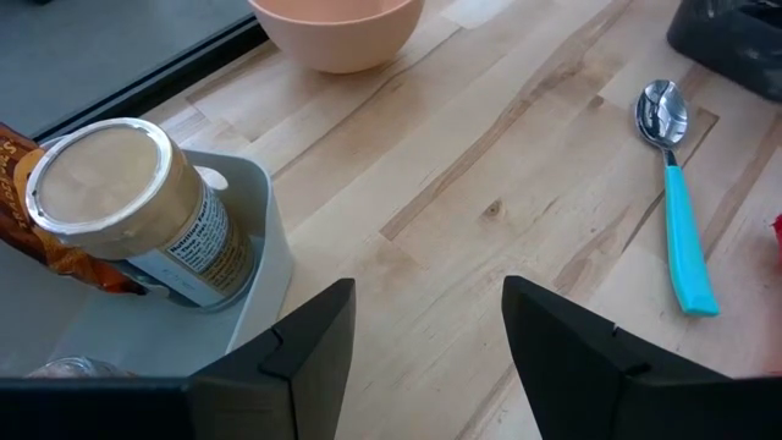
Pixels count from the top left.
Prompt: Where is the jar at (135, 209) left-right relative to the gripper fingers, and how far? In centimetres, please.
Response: left by 10.9 cm

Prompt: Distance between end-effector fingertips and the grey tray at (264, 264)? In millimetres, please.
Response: 119 mm

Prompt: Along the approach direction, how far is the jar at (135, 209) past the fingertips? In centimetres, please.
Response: 4.6 cm

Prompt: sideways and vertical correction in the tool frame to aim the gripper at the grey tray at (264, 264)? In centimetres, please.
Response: left by 7.6 cm; down by 3.3 cm

